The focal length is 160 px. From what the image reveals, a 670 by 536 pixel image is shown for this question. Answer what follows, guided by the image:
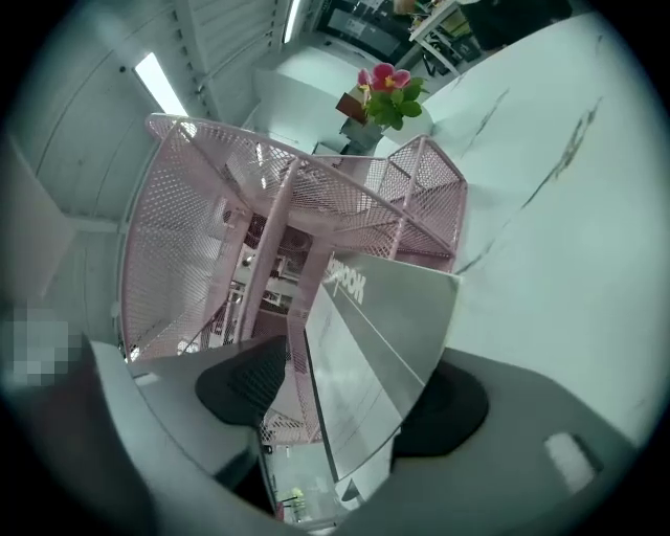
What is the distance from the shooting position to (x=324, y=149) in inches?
133.26

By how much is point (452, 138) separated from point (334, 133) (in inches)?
158.41

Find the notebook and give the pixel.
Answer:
(382,325)

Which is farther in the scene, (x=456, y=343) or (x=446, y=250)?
(x=446, y=250)

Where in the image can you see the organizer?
(208,220)

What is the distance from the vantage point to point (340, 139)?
317.0cm

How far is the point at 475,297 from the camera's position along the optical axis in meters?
0.107

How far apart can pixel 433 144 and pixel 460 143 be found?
10.1 centimetres

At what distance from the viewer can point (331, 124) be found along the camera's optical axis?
9.102ft

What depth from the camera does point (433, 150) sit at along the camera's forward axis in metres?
0.116

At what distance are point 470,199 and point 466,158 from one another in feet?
0.213

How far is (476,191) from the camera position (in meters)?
0.125

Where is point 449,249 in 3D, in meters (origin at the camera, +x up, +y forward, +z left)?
(0.013, 0.130, -0.107)

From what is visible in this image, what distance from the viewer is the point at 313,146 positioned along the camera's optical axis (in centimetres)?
364.4

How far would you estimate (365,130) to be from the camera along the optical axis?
88.93 inches

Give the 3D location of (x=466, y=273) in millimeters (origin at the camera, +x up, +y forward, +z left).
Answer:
(-9, 121, -120)

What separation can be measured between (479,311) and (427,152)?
0.150 metres
